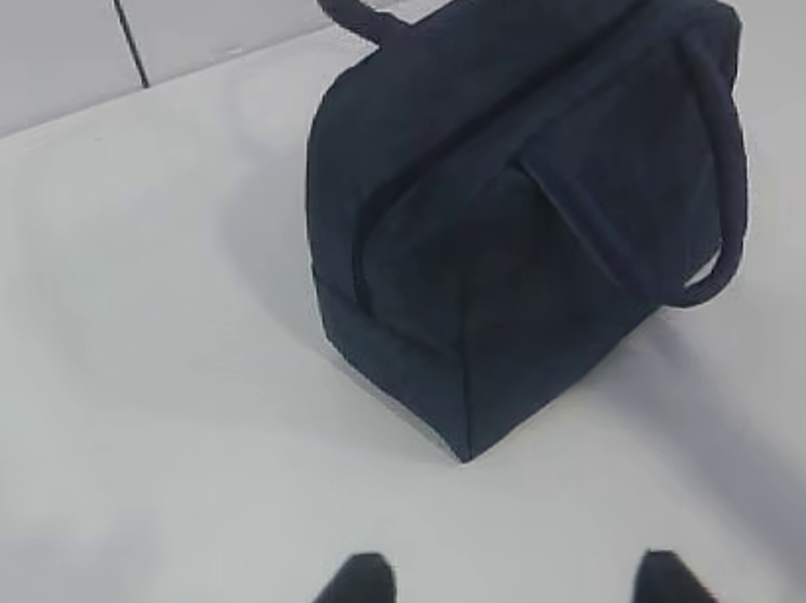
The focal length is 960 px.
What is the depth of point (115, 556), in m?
0.47
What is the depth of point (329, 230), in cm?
43.3
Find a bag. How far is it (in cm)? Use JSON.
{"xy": [523, 185], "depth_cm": 38.9}
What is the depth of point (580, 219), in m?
0.40
